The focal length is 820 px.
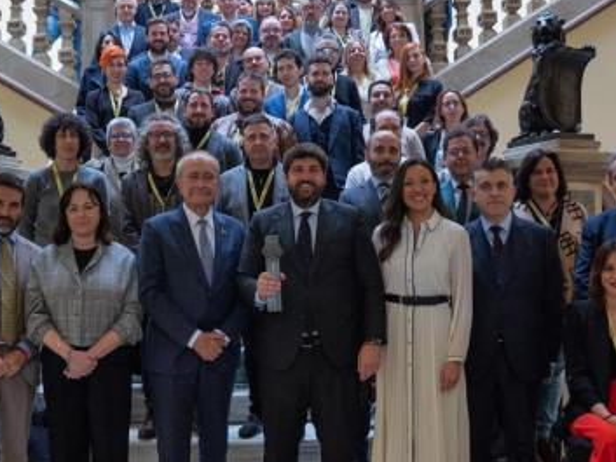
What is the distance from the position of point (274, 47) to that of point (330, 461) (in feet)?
15.2

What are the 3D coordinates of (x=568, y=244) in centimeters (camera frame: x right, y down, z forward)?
(132, 7, 428)

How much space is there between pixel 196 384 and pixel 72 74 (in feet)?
17.5

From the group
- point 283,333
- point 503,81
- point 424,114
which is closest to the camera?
point 283,333

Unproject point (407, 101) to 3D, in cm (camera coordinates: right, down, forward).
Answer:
(75, -97, 627)

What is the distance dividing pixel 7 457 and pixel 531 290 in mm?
2528

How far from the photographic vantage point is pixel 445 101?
5.44 meters

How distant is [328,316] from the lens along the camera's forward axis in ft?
11.9

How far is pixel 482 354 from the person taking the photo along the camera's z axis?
378 centimetres

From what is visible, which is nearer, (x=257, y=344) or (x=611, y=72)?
(x=257, y=344)

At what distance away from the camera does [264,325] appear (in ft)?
12.1

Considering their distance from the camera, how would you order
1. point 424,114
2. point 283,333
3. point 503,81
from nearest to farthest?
point 283,333 → point 424,114 → point 503,81

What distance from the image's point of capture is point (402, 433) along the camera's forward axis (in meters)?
3.68

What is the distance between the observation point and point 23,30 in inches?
323

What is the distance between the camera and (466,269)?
371 cm

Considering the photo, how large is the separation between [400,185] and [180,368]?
1.30 meters

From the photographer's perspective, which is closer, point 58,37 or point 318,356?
point 318,356

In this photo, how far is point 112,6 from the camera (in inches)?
321

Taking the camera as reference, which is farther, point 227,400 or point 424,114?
point 424,114

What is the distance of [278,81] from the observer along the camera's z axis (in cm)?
617

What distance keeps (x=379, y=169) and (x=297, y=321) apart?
1.11 meters

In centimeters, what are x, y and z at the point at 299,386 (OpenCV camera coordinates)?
(-4, 70, 365)

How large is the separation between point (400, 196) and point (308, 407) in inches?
41.5
